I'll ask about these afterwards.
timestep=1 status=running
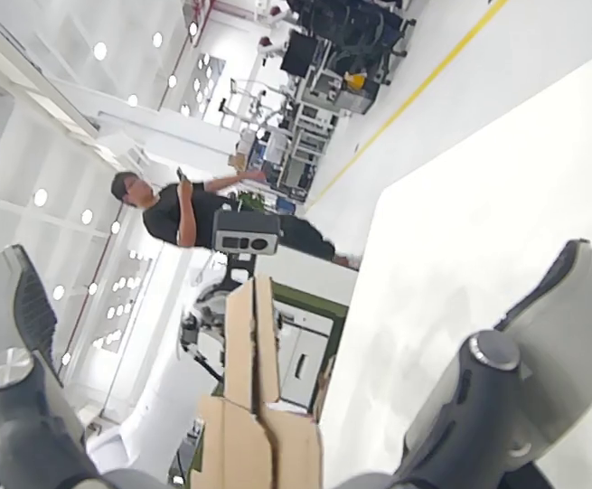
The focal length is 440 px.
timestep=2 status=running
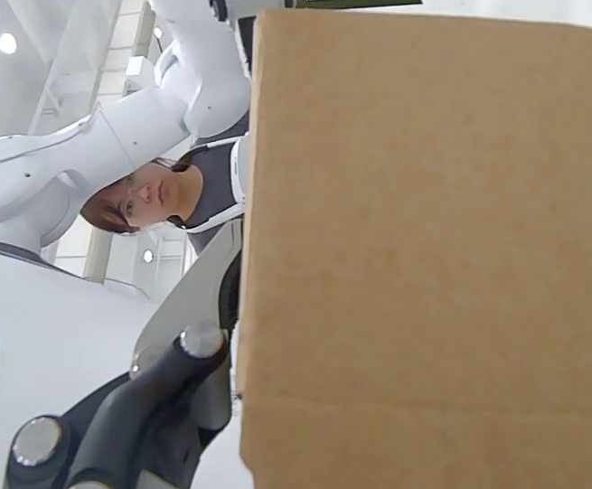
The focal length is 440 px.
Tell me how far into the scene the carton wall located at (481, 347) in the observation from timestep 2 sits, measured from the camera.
0.2 feet

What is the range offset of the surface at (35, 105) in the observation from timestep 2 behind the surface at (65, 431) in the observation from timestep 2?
16.2 feet

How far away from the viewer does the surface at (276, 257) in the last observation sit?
0.2 feet

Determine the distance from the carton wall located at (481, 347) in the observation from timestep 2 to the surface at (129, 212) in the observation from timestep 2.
3.0 feet

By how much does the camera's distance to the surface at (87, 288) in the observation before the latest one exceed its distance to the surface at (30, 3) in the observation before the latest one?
9.4 feet

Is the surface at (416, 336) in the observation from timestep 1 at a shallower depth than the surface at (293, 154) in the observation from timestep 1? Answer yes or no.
Yes

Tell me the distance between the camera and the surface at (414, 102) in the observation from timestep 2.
0.3 feet

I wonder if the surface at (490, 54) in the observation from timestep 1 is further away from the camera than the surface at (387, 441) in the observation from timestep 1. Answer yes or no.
Yes

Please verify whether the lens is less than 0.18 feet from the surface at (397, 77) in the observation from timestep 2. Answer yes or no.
No

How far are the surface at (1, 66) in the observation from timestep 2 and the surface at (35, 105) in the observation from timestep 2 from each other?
2.0 feet

